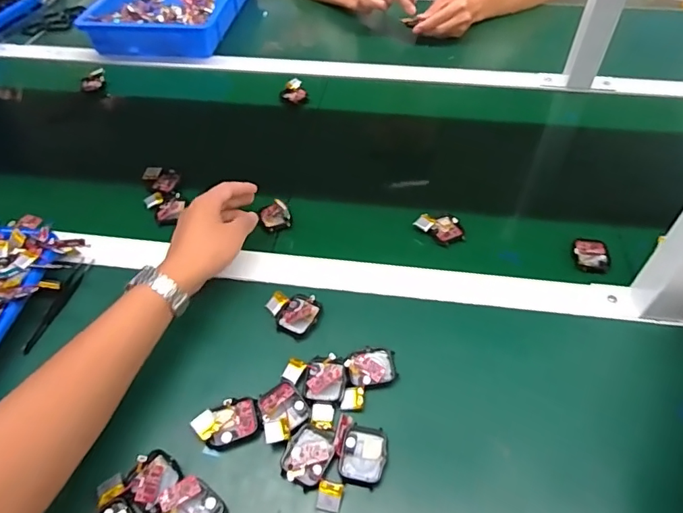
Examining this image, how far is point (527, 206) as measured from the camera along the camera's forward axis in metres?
0.958

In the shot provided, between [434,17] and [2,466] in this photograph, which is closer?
[2,466]

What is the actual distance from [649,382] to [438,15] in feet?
2.161

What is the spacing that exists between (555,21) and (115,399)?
1001 millimetres

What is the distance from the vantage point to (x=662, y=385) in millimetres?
428

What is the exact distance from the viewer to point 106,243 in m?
0.576

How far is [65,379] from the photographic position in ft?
1.254

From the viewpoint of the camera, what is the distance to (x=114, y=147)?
4.384ft

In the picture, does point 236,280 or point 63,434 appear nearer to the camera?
point 63,434

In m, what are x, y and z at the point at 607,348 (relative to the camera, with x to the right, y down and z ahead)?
(0.249, 0.085, 0.448)

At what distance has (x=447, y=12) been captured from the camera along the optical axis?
2.627 ft

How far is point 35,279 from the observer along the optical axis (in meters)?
0.510

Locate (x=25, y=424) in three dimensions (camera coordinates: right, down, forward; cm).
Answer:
(-22.6, 12.0, 35.9)

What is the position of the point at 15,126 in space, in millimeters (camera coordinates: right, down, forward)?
(-848, -342, 1246)

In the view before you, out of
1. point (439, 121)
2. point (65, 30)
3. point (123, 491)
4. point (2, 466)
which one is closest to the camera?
point (2, 466)

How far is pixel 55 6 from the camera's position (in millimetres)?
969

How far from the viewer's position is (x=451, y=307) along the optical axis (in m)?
0.501

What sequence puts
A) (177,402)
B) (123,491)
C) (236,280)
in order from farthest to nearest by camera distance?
(236,280) > (177,402) > (123,491)

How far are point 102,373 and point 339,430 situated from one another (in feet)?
0.653

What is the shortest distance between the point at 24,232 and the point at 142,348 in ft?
0.749

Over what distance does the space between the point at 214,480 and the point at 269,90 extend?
574 mm

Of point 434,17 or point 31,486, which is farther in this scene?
point 434,17

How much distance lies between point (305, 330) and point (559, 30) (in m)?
0.838
